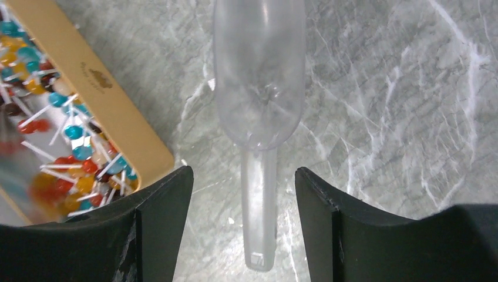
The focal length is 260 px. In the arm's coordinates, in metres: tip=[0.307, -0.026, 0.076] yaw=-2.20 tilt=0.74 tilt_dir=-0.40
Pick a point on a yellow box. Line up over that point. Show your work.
Yellow box: pixel (88, 88)
Where the gripper would land: (261, 152)
Error right in the image ≈ -0.125 m
Error up in the image ≈ 0.051 m
Image right, in the arm's axes = (cos(yaw), sin(yaw)) = (cos(-2.20), sin(-2.20)) = (-0.589, -0.808)
Image up, in the arm's axes = (-sin(yaw), cos(yaw)) = (0.808, -0.589)
Move = error right · image right + error up · image up = -0.125 · (-0.589, -0.808) + 0.051 · (0.808, -0.589) = (0.115, 0.071) m
New position = tip + move = (0.307, -0.026) + (0.115, 0.071) = (0.422, 0.045) m
Distance to move = √(0.115² + 0.071²) = 0.135 m
Already lined up (within 0.02 m)? 0.135 ≥ 0.02, so no
